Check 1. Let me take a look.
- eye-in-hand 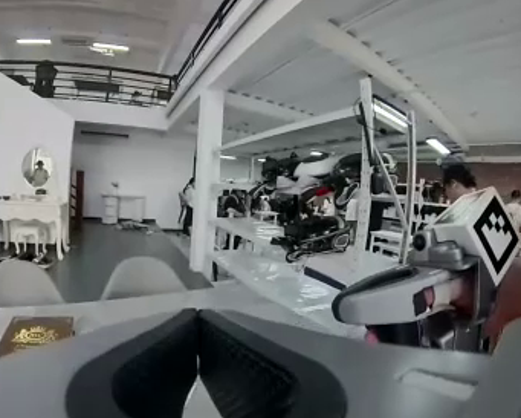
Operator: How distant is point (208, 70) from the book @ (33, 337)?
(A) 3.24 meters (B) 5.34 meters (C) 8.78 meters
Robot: A
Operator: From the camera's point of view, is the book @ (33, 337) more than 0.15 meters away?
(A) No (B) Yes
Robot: B
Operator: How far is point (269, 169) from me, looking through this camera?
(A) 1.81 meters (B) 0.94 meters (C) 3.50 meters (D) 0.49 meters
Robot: A
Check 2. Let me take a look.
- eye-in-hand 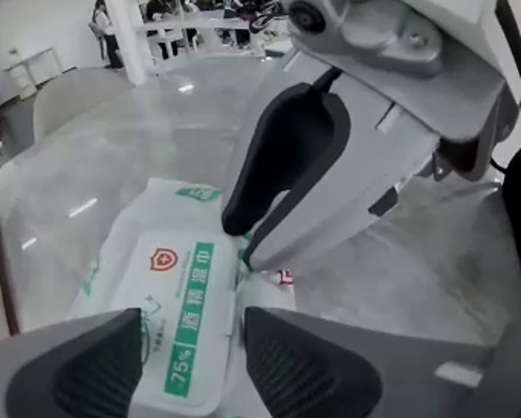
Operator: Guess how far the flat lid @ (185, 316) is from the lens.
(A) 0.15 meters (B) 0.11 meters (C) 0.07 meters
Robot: B
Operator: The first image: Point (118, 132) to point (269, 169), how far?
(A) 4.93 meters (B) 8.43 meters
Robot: A
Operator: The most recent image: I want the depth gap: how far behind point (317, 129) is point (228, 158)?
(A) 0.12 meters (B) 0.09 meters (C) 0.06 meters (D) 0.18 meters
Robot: A
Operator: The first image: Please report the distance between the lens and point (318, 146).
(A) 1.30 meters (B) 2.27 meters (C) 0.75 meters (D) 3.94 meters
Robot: B
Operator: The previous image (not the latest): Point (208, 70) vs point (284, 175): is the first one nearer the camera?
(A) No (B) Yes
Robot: A
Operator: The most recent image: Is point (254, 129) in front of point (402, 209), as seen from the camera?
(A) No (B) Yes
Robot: B
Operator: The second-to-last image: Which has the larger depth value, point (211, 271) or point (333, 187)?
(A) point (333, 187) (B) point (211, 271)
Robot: B
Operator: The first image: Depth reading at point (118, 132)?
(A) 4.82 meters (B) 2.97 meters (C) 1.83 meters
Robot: A
